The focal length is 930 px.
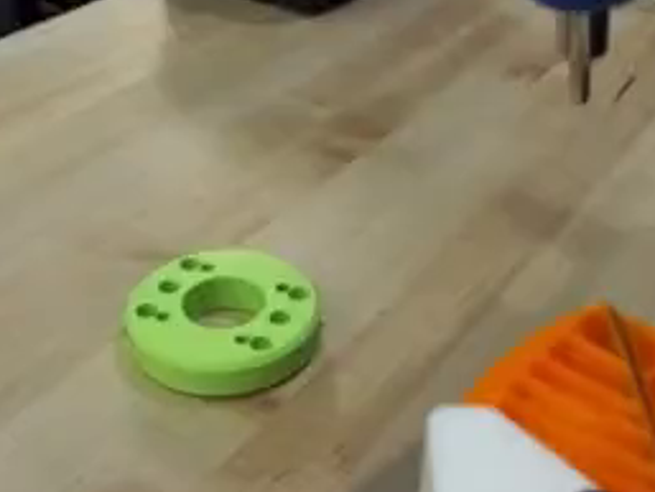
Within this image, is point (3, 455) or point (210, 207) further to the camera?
point (210, 207)

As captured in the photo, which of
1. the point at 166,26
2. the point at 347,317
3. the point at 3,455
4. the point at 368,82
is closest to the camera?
the point at 3,455

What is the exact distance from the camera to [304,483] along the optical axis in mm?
370

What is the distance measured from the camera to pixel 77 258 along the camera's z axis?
496 mm

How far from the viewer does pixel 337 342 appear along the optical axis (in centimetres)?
44.2

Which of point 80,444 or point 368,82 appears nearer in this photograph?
point 80,444

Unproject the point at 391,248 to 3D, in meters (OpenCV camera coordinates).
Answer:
(0.035, 0.002, 0.508)

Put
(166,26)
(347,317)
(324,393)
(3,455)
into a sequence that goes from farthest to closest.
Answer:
(166,26), (347,317), (324,393), (3,455)

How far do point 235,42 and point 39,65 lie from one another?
0.478 feet

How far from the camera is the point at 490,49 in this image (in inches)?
28.81

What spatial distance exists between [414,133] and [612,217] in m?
0.148

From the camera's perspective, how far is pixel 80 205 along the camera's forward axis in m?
0.541

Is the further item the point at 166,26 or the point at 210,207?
the point at 166,26

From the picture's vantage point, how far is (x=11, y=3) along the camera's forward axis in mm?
2940

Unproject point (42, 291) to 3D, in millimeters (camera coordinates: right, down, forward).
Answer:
(-142, 23, 473)

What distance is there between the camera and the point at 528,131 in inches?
24.55

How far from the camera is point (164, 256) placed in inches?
19.64

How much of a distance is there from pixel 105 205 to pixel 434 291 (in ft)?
0.651

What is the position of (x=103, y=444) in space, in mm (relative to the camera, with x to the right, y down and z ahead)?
(-93, 83, 387)

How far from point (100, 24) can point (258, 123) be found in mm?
212

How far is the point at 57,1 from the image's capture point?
111.97 inches

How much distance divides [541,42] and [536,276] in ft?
1.061

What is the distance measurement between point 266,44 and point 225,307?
1.094 feet
